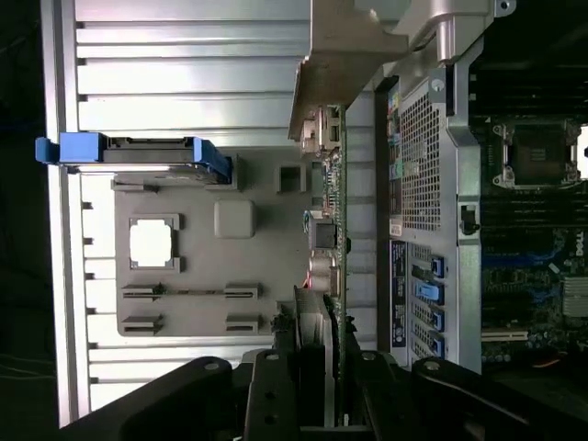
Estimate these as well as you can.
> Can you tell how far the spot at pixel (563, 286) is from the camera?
15.6 inches
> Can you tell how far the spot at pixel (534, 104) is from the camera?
15.3 inches
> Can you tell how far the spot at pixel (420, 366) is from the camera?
4.0 inches
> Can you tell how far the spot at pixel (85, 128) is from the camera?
15.8 inches
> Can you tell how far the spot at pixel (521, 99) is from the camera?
15.3 inches
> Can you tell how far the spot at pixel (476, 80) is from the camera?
14.8 inches
